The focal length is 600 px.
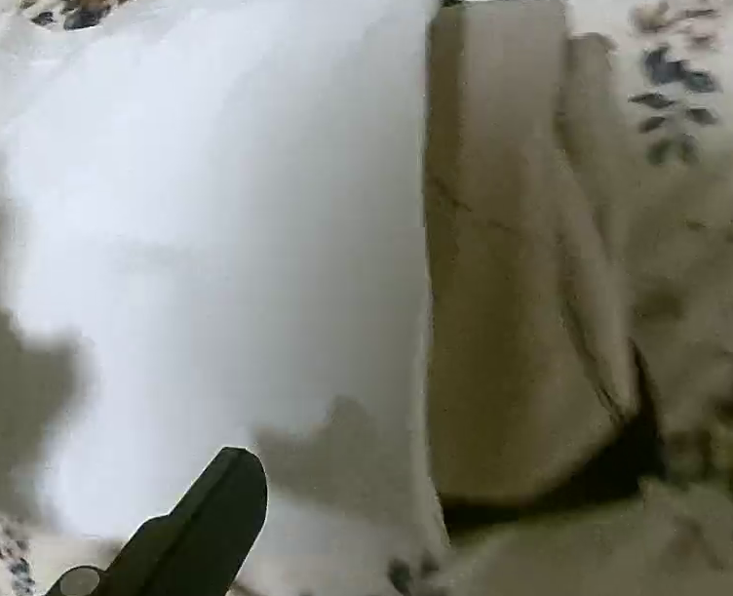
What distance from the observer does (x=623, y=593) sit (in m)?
0.215

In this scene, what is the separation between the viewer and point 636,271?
0.816 ft

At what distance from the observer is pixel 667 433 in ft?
0.748

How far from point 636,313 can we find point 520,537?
111mm

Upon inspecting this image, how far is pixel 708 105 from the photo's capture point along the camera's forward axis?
258mm

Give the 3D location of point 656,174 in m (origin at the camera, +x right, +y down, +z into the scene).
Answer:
(0.137, -0.060, 0.257)

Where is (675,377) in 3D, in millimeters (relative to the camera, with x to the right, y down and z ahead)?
(133, 36, 233)

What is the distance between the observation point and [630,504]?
0.224 m

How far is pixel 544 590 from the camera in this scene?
0.734ft

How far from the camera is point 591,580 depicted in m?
0.220

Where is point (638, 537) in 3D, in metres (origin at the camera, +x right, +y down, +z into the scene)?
(0.110, 0.104, 0.220)

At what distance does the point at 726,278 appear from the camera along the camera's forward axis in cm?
23.7

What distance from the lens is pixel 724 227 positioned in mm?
243
